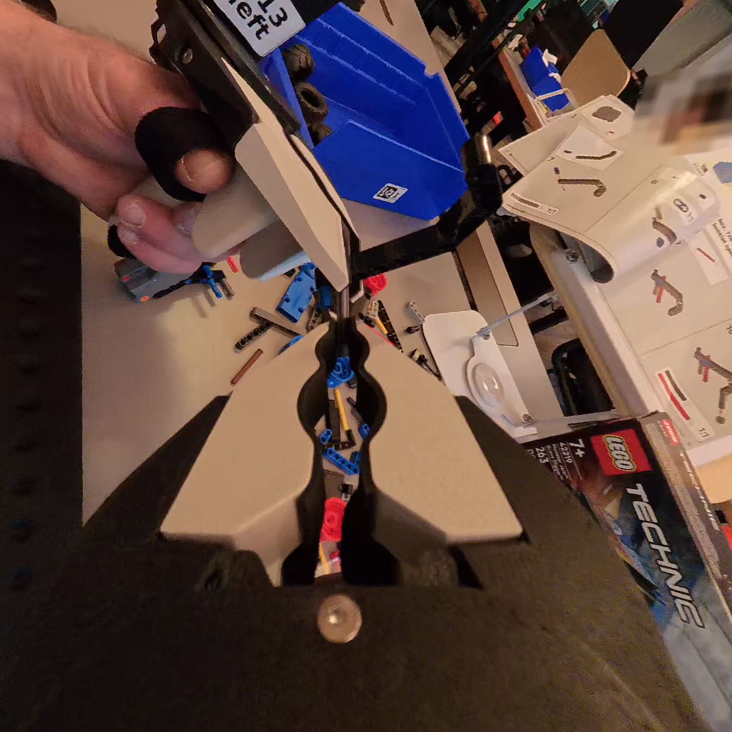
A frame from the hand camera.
Which one is deeper in the image, pixel (x=196, y=460) or pixel (x=715, y=389)? Pixel (x=715, y=389)
Which one is deeper in the image, pixel (x=620, y=413) or pixel (x=204, y=558)? Pixel (x=620, y=413)
Which one is deeper in the image, pixel (x=207, y=700) or pixel (x=6, y=522)? Pixel (x=6, y=522)
Quick check: how far is pixel (x=620, y=413) from pixel (x=196, y=460)? 0.422m
i need the depth for pixel (x=601, y=184) 0.371m
Can you estimate how far pixel (x=204, y=558) is from pixel (x=715, y=389)? 0.462m
